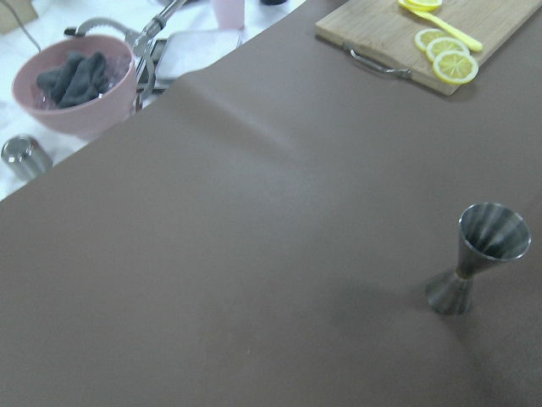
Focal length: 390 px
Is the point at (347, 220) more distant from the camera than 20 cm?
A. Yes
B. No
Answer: A
